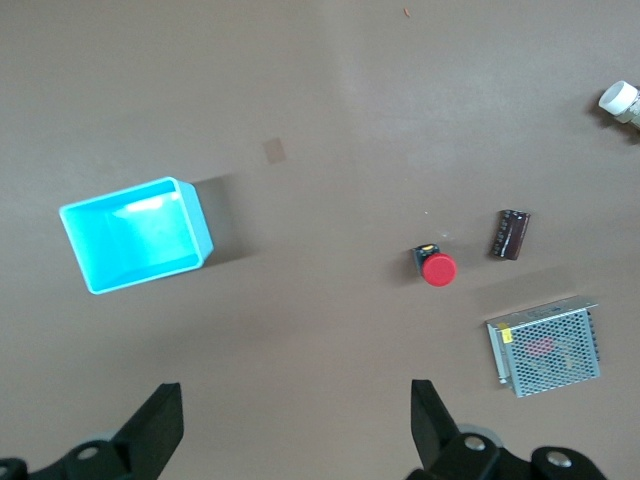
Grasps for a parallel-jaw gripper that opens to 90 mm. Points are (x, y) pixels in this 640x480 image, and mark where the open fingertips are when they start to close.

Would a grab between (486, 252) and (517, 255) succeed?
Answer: Yes

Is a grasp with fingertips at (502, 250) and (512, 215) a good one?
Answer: No

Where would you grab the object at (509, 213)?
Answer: [[500, 264], [516, 202]]

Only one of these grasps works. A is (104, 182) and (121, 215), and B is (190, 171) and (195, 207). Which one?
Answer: A

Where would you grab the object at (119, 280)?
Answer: [[126, 182], [134, 205]]

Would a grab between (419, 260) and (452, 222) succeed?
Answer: No

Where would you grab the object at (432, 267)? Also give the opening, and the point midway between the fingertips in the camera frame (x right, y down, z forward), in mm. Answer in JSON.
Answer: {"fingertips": [[416, 283], [450, 247]], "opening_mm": 59, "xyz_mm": [135, 26, 473]}

